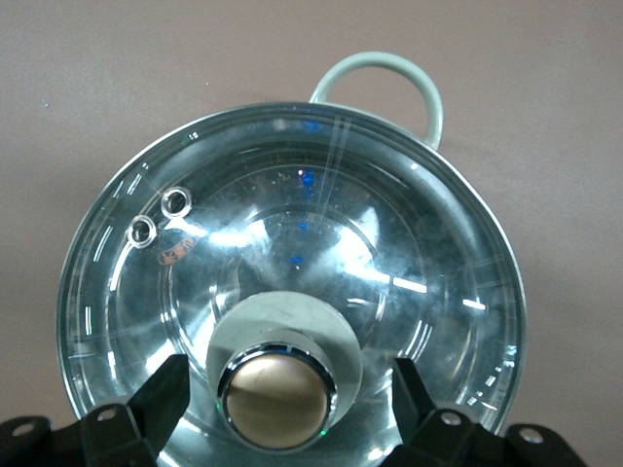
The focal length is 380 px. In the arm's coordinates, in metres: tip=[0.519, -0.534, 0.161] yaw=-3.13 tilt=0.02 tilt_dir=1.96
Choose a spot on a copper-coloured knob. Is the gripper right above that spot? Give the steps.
Copper-coloured knob: at (277, 399)
Where the gripper would land: (290, 380)
Error right in the image ~ -0.003 m
Error up in the image ~ 0.007 m (measured parallel to the ground, though from here the point appears below the landing spot)
Image right, in the arm's axes = (cos(yaw), sin(yaw)) = (cos(-3.13), sin(-3.13)) = (-1.000, -0.012)
Image up, in the arm's axes = (-sin(yaw), cos(yaw)) = (0.012, -1.000)
Move = error right * image right + error up * image up = -0.003 * (-1.000, -0.012) + 0.007 * (0.012, -1.000) = (0.003, -0.007) m
New position = tip + move = (0.519, -0.534) + (0.003, -0.007) = (0.522, -0.541) m
Length of the move = sqrt(0.003**2 + (-0.007)**2) = 0.008 m
Lined up (within 0.02 m)? 0.008 < 0.02, so yes
